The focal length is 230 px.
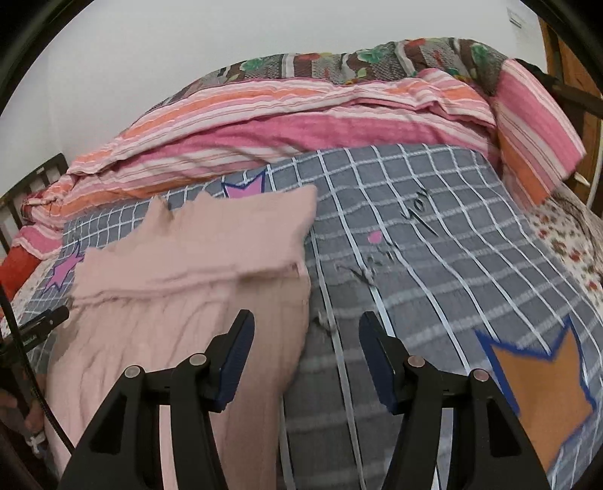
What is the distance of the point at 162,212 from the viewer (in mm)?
326

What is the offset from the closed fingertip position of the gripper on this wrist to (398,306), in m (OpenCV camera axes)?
(0.071, 0.002, 0.040)

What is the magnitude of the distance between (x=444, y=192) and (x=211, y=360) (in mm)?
331

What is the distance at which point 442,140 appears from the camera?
315 mm

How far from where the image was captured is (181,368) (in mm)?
65

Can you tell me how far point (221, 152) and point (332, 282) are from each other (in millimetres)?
314

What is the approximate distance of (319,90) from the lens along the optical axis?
1.166 feet

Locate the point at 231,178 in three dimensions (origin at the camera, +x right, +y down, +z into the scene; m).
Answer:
(-0.125, -0.131, 0.362)

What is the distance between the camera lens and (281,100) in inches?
13.10

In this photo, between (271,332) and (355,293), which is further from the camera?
(355,293)

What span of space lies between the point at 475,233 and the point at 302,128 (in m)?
0.30

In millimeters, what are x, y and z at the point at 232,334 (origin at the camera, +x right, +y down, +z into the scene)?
(-30, 32, 88)

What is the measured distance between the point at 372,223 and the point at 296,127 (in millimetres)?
207

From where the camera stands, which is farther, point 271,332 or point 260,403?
point 271,332

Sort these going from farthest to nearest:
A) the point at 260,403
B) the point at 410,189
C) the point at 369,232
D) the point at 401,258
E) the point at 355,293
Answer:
1. the point at 410,189
2. the point at 369,232
3. the point at 401,258
4. the point at 355,293
5. the point at 260,403

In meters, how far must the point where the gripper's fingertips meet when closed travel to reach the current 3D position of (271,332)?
0.04

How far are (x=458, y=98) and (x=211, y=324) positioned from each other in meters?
0.52

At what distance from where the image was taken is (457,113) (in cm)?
29.1

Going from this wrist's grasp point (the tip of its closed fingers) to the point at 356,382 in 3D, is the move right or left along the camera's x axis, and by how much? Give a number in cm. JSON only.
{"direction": "right", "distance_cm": 3.0}

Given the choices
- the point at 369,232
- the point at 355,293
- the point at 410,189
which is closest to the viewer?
the point at 355,293

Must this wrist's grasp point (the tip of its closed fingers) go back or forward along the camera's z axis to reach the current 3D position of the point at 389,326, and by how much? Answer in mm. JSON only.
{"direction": "forward", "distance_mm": 28}

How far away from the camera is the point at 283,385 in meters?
0.13

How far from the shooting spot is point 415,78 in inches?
13.00

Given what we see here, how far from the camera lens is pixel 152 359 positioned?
0.15 metres

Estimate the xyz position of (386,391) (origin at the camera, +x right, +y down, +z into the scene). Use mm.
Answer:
(26, 43, 63)

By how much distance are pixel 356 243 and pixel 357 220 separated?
0.139 feet
